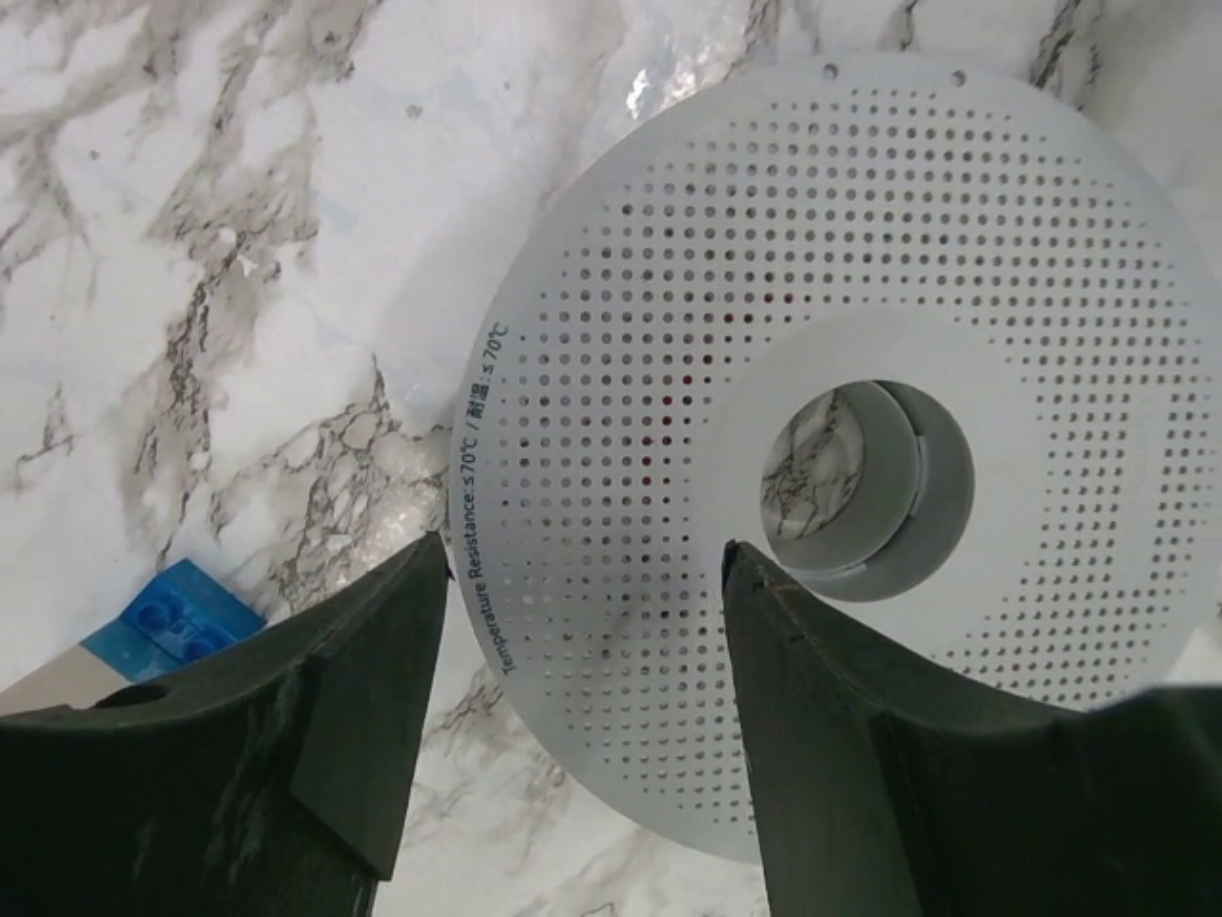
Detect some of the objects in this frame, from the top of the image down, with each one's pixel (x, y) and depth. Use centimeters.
- gray perforated plastic spool: [768, 243], 16.7 cm
- blue and beige box: [182, 616], 21.1 cm

